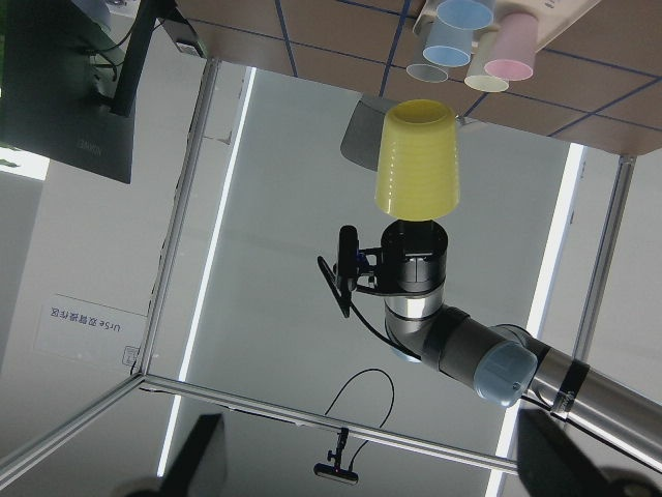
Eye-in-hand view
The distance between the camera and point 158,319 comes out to 1.32 m.
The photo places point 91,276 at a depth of 2.48 m.
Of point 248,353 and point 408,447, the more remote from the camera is point 248,353.
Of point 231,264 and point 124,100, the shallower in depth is point 124,100.
